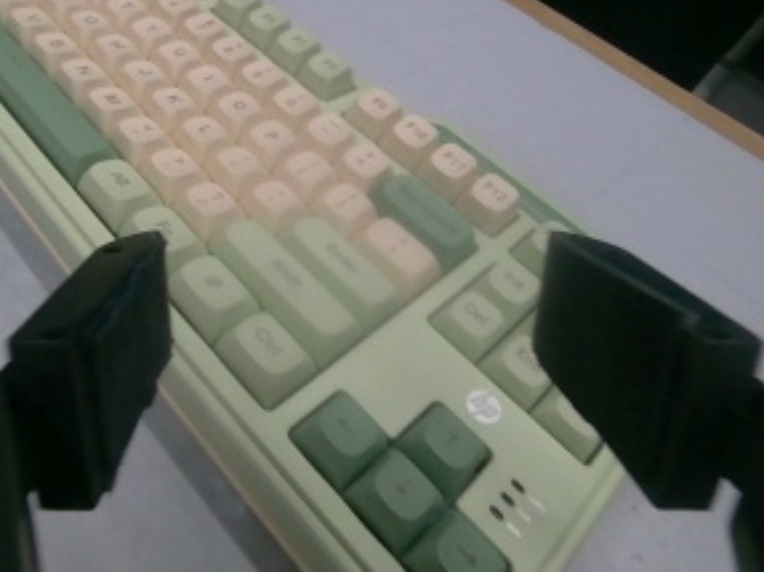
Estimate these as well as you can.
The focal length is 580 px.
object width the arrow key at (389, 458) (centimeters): 1.8
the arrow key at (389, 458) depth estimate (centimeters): 13.8
